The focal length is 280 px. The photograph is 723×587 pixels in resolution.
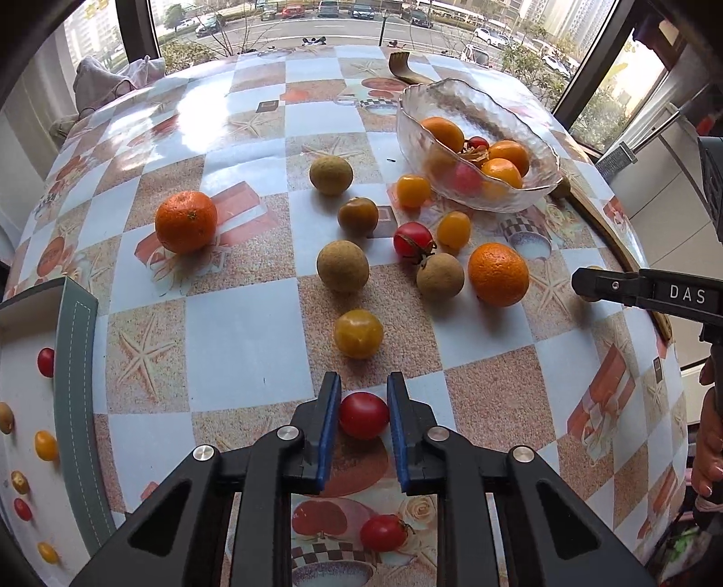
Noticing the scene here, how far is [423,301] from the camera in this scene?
15.1 centimetres

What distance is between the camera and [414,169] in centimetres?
16.5

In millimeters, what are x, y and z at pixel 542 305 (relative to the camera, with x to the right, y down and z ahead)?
(120, -2, 160)

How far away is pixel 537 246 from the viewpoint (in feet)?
0.585

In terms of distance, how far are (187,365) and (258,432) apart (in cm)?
5.2

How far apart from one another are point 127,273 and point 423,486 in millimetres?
201

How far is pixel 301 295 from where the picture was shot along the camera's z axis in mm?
144

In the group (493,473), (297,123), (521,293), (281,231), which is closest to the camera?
(493,473)

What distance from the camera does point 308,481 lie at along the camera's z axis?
6.3 cm

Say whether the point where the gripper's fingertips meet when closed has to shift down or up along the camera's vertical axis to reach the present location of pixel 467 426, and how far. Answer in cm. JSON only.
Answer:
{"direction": "down", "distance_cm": 2.7}

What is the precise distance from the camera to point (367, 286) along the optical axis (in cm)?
15.0

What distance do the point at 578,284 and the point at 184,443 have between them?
25.7 cm

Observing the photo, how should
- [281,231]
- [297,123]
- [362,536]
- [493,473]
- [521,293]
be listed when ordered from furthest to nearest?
1. [297,123]
2. [281,231]
3. [521,293]
4. [362,536]
5. [493,473]

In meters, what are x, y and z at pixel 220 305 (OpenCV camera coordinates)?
(-0.078, -0.002, 0.137)

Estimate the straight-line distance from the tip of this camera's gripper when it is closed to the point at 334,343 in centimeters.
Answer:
2.4

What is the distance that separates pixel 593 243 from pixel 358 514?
286 millimetres

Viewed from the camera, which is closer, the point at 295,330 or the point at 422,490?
the point at 422,490

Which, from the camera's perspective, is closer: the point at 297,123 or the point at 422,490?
the point at 422,490

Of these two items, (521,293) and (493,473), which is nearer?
(493,473)

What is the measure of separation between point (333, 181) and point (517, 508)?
0.174 m

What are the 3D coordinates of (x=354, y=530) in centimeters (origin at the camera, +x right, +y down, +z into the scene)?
(-0.5, 10.9, 10.5)

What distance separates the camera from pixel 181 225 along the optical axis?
121mm

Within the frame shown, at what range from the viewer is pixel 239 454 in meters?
0.070

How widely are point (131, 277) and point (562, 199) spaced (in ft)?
1.195

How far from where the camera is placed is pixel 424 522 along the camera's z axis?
0.109m

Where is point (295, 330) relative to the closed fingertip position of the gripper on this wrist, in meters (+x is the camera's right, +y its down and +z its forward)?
(-0.034, -0.024, 0.007)

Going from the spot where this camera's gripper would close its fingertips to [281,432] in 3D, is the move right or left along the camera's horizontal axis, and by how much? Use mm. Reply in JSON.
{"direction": "left", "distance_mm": 25}
